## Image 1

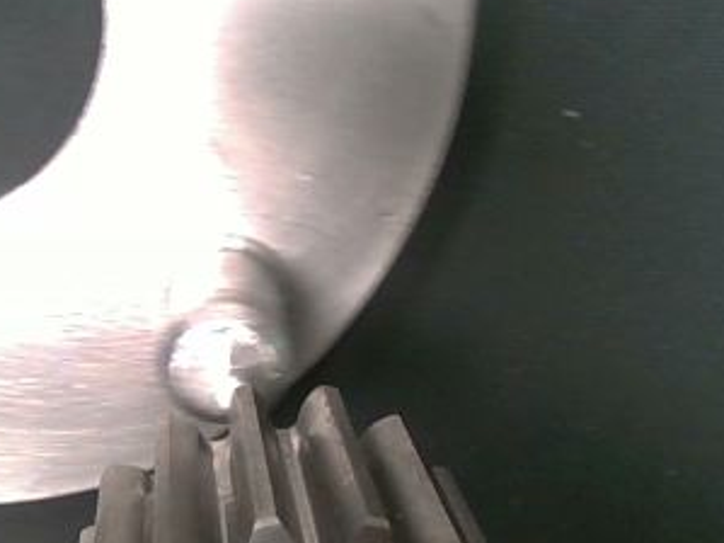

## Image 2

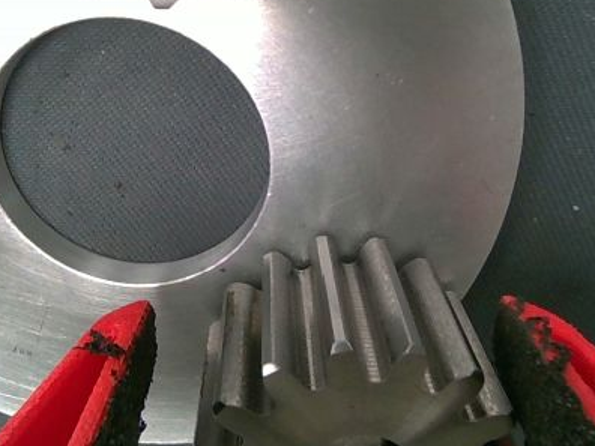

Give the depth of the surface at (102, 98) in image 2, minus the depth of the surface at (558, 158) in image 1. -0.03 meters
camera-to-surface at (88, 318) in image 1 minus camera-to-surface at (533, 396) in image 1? about -0.02 meters
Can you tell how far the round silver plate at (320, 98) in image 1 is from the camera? about 0.12 meters
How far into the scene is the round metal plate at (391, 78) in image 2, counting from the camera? about 0.09 meters
